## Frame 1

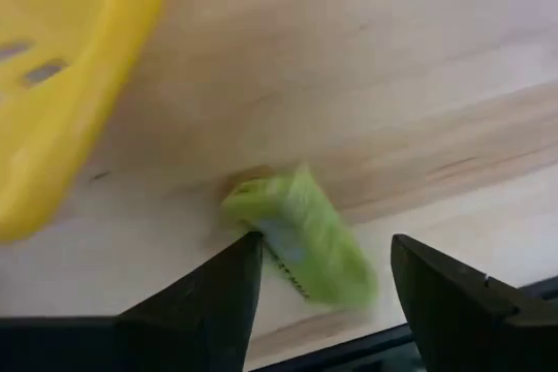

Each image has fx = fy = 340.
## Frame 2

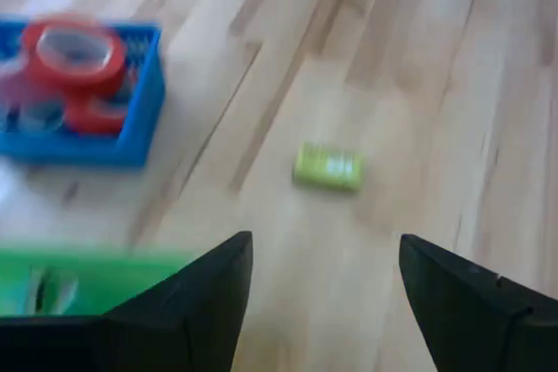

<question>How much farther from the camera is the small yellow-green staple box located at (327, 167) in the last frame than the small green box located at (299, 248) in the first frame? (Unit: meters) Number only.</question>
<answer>0.139</answer>
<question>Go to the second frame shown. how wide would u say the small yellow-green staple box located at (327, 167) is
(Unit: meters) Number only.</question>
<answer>0.031</answer>
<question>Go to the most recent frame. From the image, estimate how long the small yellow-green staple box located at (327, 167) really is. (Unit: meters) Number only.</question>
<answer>0.051</answer>
